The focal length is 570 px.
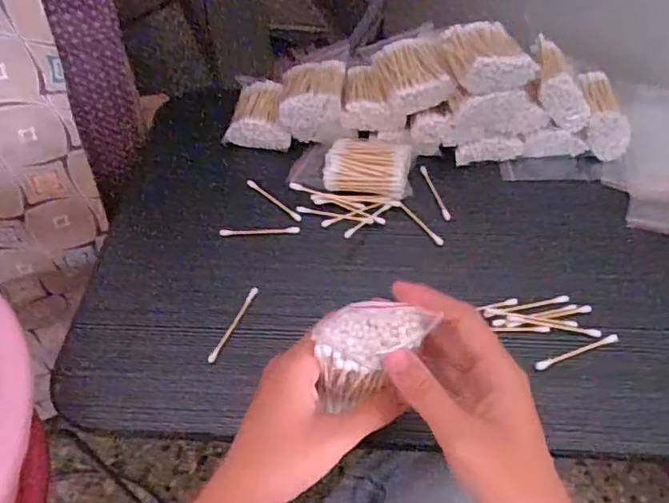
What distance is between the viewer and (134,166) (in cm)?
54.8

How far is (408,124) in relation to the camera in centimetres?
53.0

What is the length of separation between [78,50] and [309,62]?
0.208 m

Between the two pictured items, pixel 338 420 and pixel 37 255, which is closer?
pixel 338 420

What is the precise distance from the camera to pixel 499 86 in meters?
0.483

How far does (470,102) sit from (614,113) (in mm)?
140

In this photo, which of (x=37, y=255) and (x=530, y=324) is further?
(x=37, y=255)

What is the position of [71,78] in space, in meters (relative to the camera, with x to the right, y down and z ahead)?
(-0.222, -0.145, 0.481)

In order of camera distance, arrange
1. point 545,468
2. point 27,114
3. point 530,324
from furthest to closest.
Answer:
1. point 27,114
2. point 530,324
3. point 545,468

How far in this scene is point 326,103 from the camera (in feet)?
1.672

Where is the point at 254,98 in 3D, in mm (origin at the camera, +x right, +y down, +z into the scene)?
(-79, -152, 565)

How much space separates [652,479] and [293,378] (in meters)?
0.740

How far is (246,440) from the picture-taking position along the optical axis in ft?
1.022

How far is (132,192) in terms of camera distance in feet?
1.815

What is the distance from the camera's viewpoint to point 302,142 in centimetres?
56.4

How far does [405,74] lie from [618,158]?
0.225 meters

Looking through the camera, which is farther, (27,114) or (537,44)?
(537,44)

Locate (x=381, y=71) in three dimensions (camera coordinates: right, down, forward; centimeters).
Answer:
(4.3, -16.6, 52.5)

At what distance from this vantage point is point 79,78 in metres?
0.485

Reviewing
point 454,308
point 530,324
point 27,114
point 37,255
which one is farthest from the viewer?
point 37,255

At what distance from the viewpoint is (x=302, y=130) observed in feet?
1.749

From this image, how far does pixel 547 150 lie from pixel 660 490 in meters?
0.574

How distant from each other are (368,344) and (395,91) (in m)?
0.271
